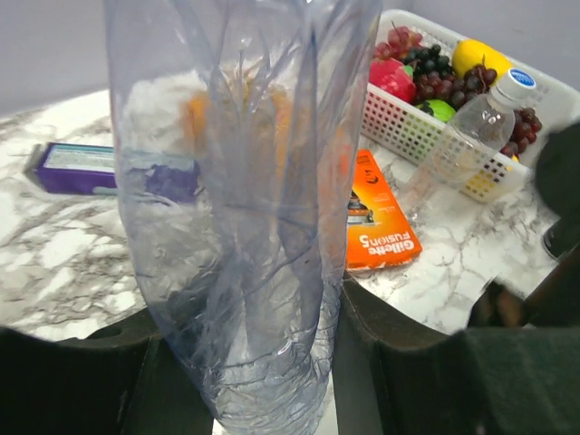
Q1. How far are pixel (53, 45) and pixel (132, 279) from each other? Use centimetres.
A1. Around 34.5 cm

Q2. Range to pixel (84, 207)? Use centimetres.
A2. Around 42.5 cm

Q3. Which is further off, pixel (53, 45) or pixel (173, 295)?
A3. Pixel (53, 45)

Q4. How far is pixel (275, 57) from where the picture was taken? Use centimetres.
A4. Around 6.2 cm

Q5. I need to know: is pixel (311, 396) over 20 cm from the camera?
A5. No

Q6. How much distance separates the camera from pixel (66, 285)? Use centimetres.
A6. Around 36.8 cm

Q7. I need to know if pixel (132, 279) is closer than 25 cm to the camera.
A7. No

Q8. Could you work out the distance between pixel (66, 285) and pixel (275, 57)? Use centimetres.
A8. Around 39.6 cm

